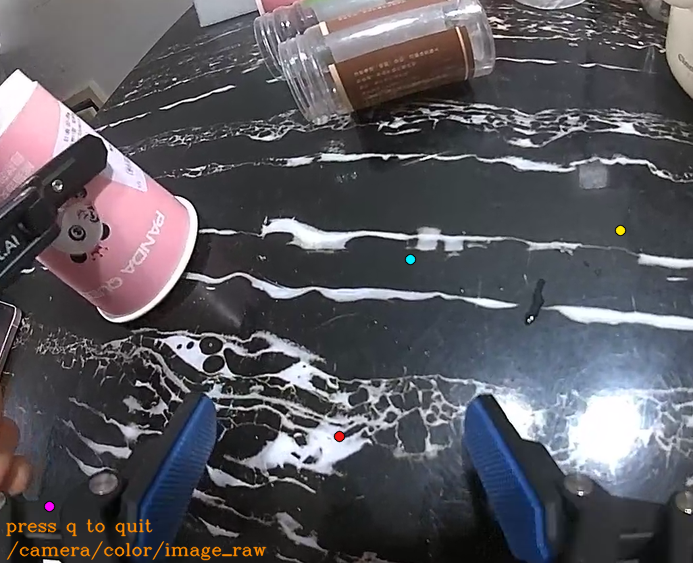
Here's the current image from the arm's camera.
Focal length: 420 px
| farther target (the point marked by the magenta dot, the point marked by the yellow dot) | The point marked by the yellow dot |
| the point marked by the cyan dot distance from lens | 186mm |
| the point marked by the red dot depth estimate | 156mm |
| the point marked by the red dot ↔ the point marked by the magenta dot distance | 112mm |
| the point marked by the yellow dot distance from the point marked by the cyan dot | 101mm |
